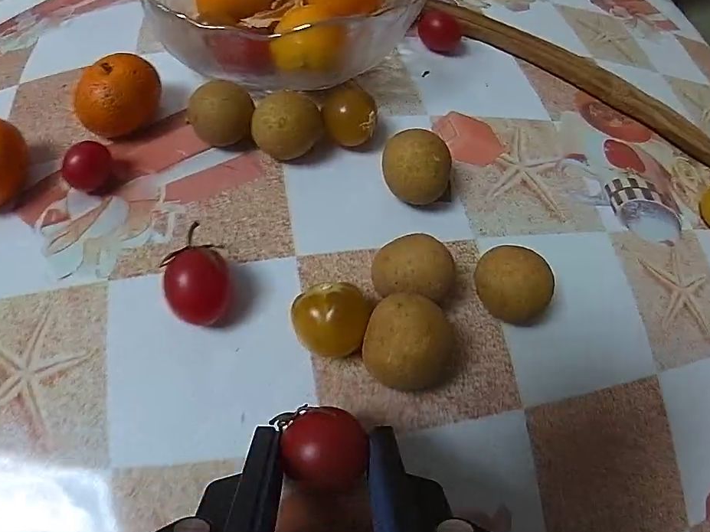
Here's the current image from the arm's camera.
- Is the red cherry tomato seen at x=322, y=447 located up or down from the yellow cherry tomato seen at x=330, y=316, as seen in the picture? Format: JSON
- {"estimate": "down"}
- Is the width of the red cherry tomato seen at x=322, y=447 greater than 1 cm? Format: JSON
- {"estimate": true}
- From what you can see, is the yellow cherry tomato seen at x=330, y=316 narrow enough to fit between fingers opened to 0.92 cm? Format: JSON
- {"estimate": false}
